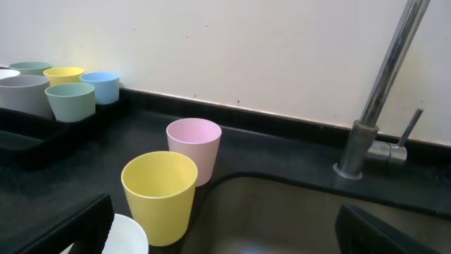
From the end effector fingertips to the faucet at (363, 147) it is 34.7cm.
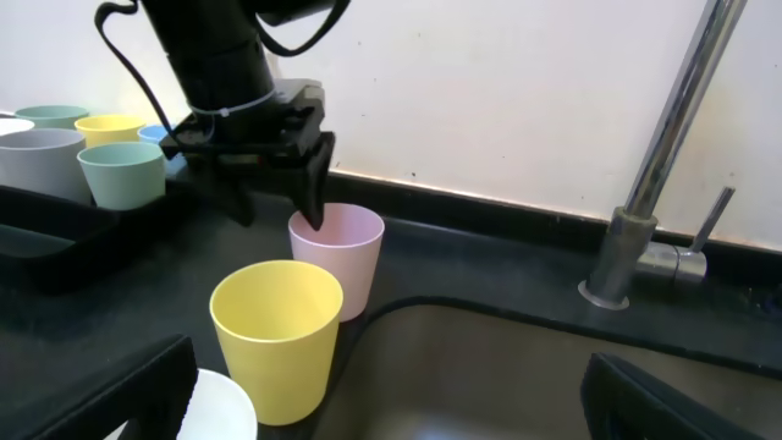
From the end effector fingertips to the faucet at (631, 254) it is 34.7cm.
